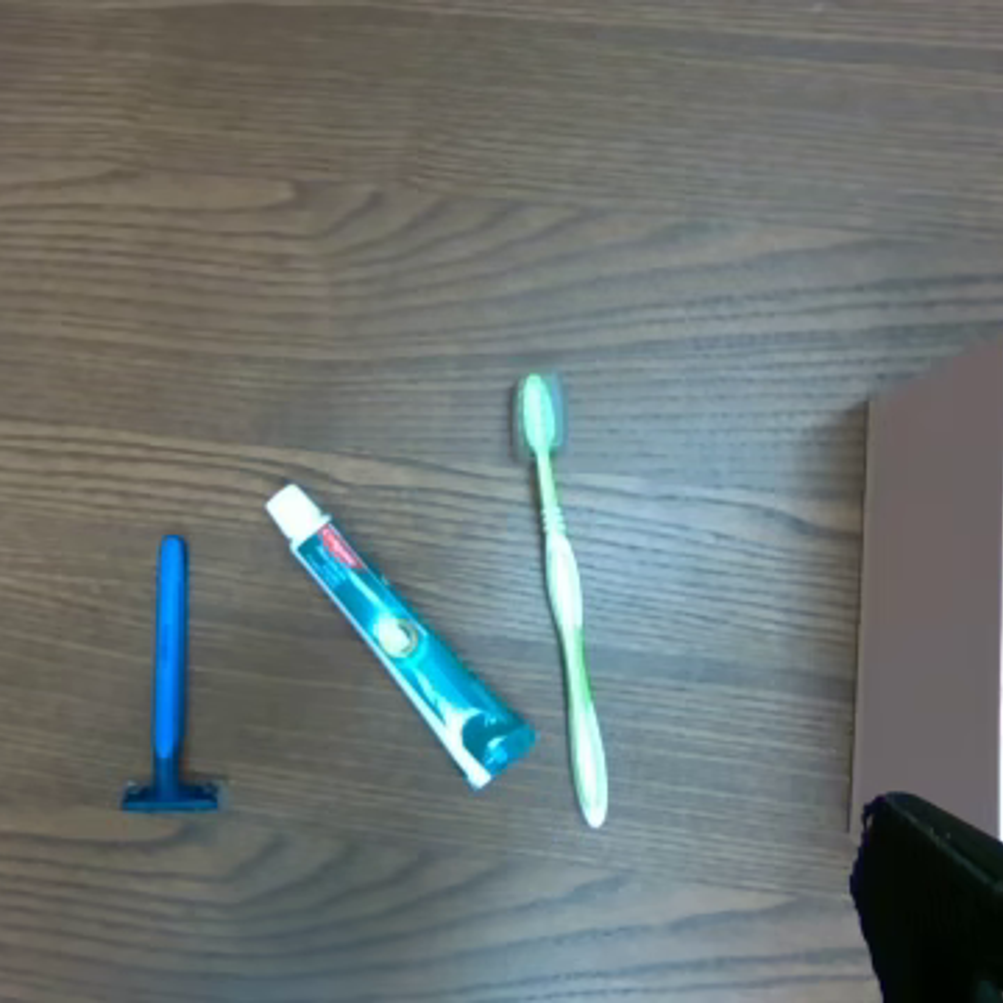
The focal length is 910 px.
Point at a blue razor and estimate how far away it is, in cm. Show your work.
Position in the image: (168, 795)
Edges: (169, 536), (169, 812)
Span in pixels = 812 − 536 = 276 px
Real span ≈ 11.3 cm
Distance = focal length × real span / span in pixels = 910 × 11.3 / 276 = 37.3 cm
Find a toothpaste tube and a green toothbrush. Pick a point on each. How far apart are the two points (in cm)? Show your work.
Toothpaste tube: pixel (483, 734), depth ≈ 36.9 cm
Green toothbrush: pixel (539, 422), depth ≈ 37.3 cm
Offset in the image plane ≈ 13.0 cm
Depth offset = 37.3 − 36.9 = 0.4 cm
Total distance = √(offset in the image plane² + depth offset²) = √(13.0² + 0.4²) = 13.0 cm
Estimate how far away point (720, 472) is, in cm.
38.7
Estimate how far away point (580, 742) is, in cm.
36.9
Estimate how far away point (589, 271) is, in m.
0.400
